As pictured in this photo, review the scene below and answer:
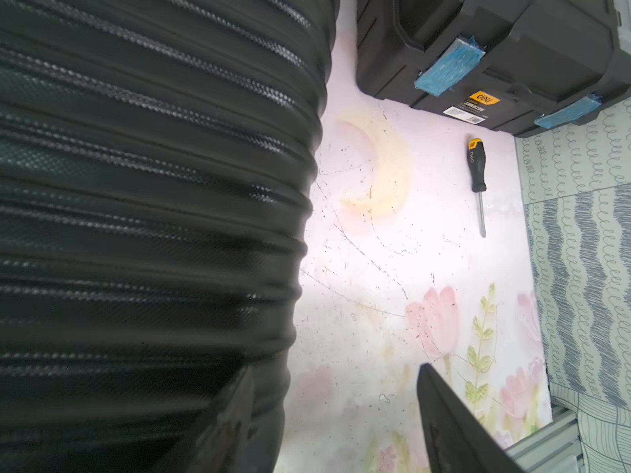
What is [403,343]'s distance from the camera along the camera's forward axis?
0.374m

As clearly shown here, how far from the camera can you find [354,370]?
347mm

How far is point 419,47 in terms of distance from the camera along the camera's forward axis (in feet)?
0.921

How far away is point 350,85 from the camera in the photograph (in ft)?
1.252

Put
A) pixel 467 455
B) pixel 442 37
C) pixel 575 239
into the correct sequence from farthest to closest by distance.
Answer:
pixel 575 239 → pixel 442 37 → pixel 467 455

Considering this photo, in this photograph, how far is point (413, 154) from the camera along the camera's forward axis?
410 mm

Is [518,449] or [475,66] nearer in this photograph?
[475,66]

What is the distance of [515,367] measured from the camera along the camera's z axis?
17.50 inches

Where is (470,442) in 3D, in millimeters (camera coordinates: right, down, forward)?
(36, 45, 60)

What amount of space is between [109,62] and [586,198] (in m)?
0.672

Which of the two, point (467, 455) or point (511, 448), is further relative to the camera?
point (511, 448)

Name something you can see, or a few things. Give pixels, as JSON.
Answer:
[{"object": "shell", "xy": [126, 205]}]

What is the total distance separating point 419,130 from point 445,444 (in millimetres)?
429

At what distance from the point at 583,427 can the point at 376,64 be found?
716 millimetres

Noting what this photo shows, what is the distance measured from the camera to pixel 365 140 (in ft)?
1.257

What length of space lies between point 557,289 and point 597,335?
91mm

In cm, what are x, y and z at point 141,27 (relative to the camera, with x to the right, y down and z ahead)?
(-6.0, -6.8, 9.5)

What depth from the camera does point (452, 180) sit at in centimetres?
43.4
